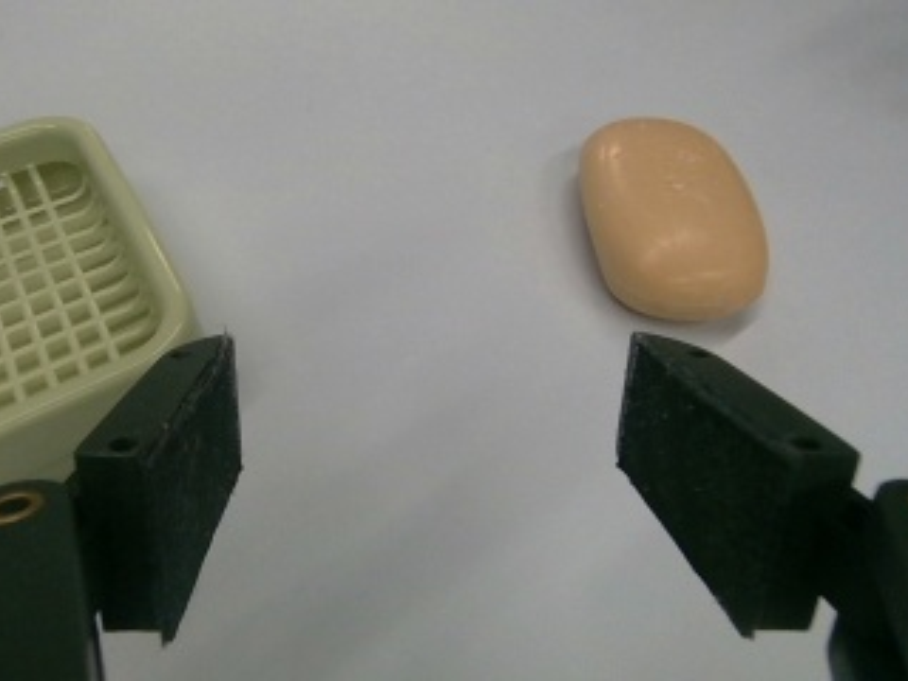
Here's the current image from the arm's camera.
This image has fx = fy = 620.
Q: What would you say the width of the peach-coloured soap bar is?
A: 0.054 m
